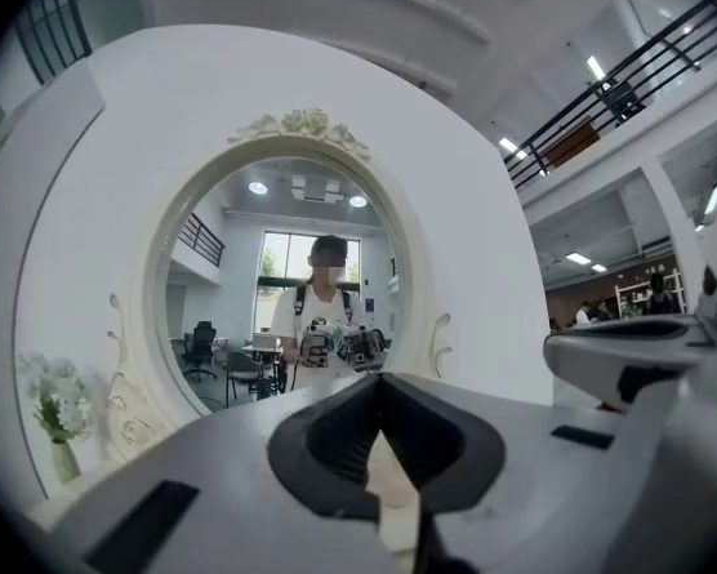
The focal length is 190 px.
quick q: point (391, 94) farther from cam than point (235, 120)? yes
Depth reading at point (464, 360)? about 37.1 cm
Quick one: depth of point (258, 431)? about 5.7 cm
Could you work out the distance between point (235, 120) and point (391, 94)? about 56.3 cm
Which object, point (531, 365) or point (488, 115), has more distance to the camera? point (488, 115)
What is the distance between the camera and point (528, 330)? about 48.5 cm
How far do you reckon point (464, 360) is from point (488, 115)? about 455.1 cm
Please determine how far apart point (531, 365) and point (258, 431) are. about 74.8 cm
